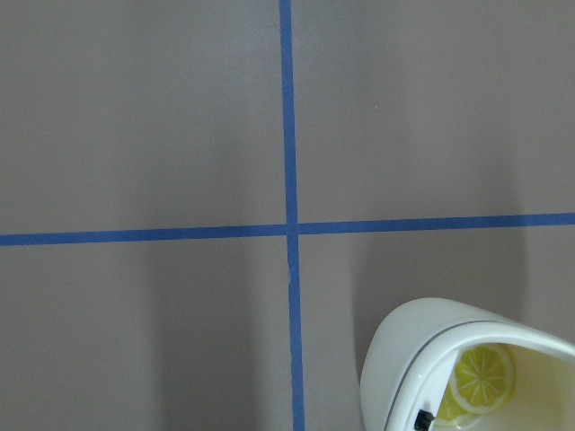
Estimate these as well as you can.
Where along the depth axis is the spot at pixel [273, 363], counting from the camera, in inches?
It's 14.2 in away.
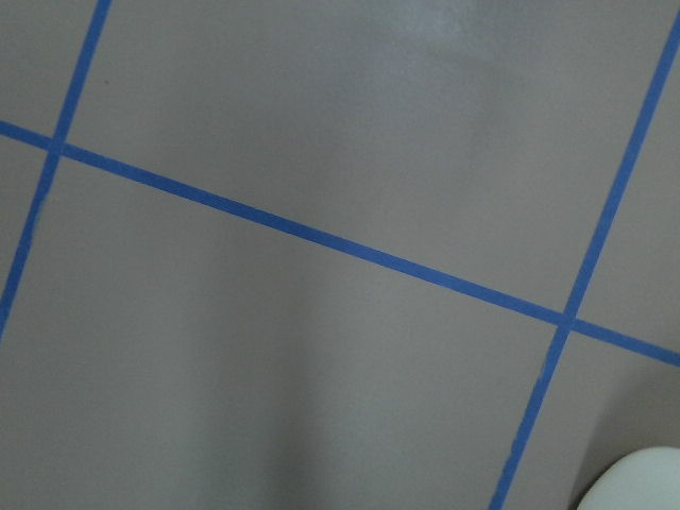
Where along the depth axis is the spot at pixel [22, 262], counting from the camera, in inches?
It's 14.5 in away.
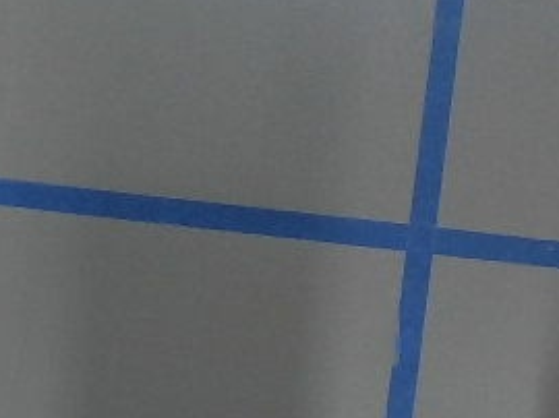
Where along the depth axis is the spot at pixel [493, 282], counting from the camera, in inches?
It's 13.5 in away.
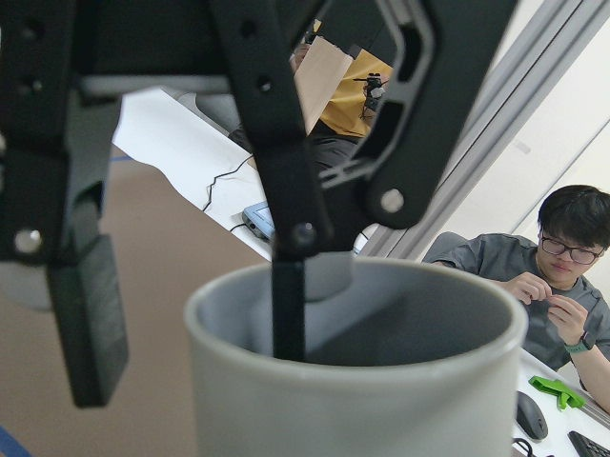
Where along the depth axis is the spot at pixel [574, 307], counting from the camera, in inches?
It's 42.9 in away.
